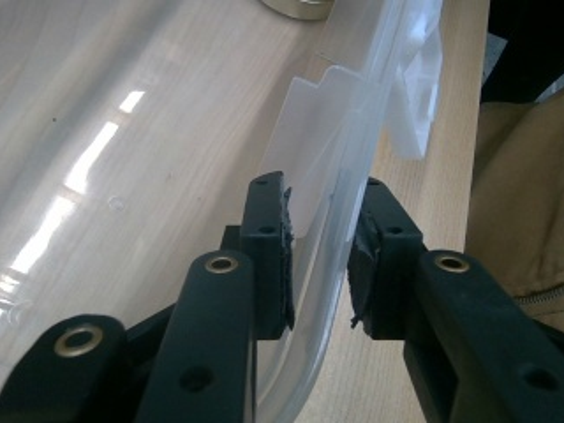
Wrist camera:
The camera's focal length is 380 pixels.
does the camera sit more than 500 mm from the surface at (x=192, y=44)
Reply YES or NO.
NO
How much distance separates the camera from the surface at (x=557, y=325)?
17.4 cm
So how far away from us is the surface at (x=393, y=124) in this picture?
14.8 cm
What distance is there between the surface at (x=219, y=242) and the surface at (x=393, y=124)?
9.0 cm
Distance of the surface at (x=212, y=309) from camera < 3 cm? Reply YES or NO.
NO
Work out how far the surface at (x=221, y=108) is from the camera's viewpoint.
20.4 cm
